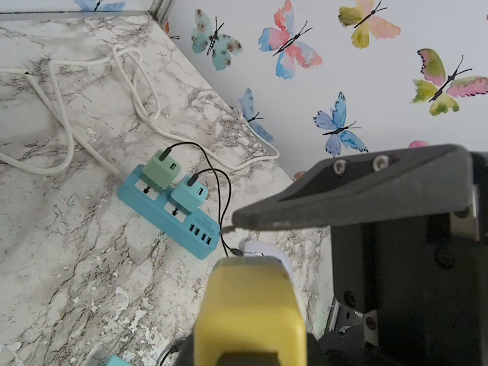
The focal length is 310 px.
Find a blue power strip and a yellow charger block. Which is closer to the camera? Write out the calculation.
Blue power strip: at (194, 228), depth ≈ 45.2 cm
Yellow charger block: at (249, 319), depth ≈ 7.0 cm
Depths: 7.0 < 45.2
Answer: yellow charger block
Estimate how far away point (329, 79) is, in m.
0.694
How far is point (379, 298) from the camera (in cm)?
13.3
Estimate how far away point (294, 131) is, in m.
0.779
